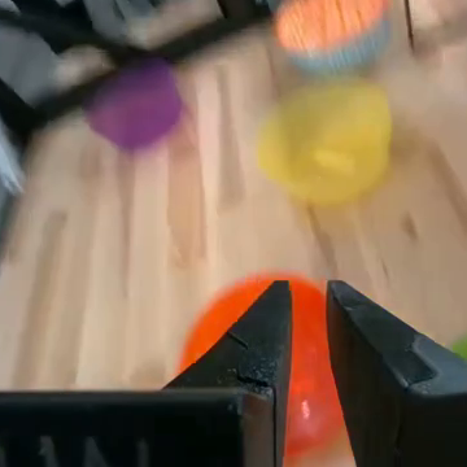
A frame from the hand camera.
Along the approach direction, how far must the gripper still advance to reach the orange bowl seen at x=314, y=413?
Roughly 118 millimeters.
